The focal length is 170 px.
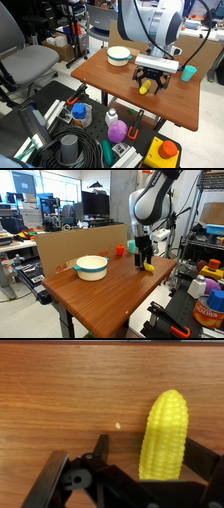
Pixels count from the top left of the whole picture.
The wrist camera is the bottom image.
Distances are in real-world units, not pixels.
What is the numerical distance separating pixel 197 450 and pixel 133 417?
0.063 meters

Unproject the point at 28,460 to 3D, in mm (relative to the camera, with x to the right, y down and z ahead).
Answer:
(-85, 37, 177)

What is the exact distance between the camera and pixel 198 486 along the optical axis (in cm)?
9.2

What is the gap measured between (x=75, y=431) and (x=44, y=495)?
0.285 ft

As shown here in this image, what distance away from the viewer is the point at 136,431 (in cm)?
16.9

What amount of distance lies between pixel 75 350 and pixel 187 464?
0.146 metres

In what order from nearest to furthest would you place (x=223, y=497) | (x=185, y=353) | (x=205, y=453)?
(x=223, y=497)
(x=205, y=453)
(x=185, y=353)

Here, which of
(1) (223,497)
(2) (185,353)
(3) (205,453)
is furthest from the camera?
(2) (185,353)

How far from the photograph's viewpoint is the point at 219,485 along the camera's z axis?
0.082 metres

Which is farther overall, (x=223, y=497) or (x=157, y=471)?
(x=157, y=471)

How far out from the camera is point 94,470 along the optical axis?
0.328ft

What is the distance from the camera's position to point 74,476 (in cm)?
11.2

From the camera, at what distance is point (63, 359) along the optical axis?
0.161m

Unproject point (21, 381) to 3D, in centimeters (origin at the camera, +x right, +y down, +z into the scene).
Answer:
(-8.6, -4.0, 16.4)

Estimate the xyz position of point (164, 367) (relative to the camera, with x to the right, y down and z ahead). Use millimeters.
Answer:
(51, -55, 165)

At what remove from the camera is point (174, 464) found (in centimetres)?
14.2

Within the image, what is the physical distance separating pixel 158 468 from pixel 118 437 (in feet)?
0.160

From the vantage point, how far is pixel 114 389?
165 millimetres

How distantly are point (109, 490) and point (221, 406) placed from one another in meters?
0.146

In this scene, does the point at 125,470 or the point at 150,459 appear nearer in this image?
the point at 150,459

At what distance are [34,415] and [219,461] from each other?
0.158 m

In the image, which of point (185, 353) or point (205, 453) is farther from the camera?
point (185, 353)

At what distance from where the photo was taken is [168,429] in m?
0.140
